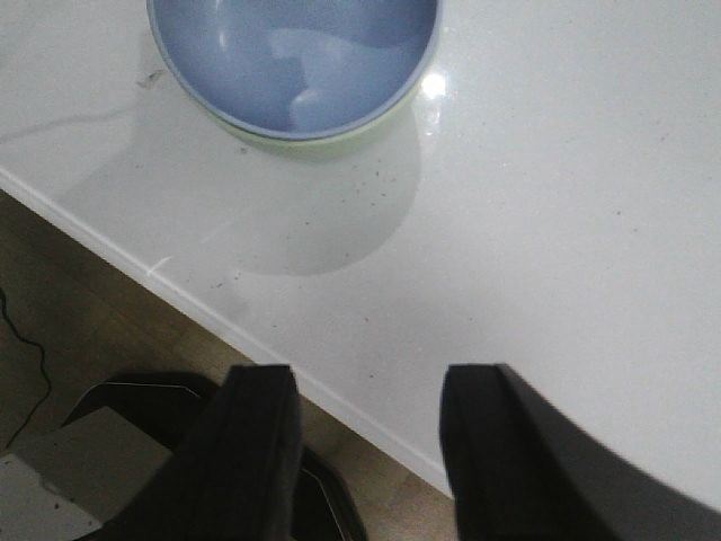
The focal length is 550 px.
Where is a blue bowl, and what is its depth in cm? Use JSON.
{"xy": [294, 70], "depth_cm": 33.3}
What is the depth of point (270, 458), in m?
0.084
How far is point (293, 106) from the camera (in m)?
0.325
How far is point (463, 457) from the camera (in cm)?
9.3
